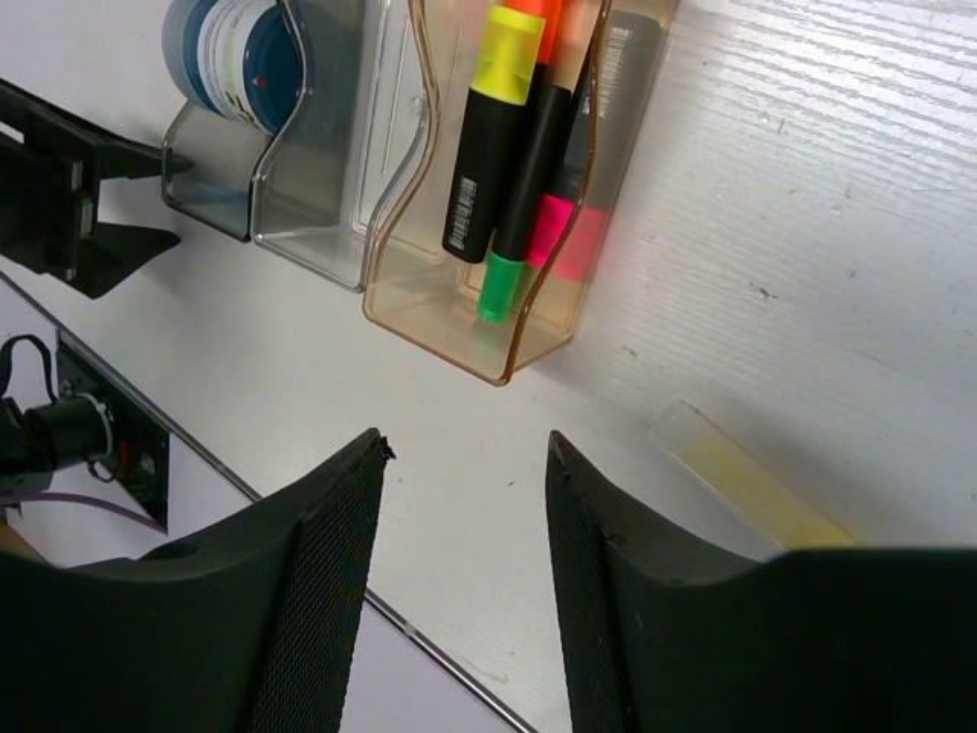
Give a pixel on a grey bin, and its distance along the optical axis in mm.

(206, 208), 330 mm

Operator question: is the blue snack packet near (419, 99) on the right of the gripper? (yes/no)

There isn't a blue snack packet in this view.

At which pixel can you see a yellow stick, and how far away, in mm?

(748, 490), 251 mm

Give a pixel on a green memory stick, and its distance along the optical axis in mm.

I can't spot any green memory stick.

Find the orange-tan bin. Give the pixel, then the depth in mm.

(460, 329), 273 mm

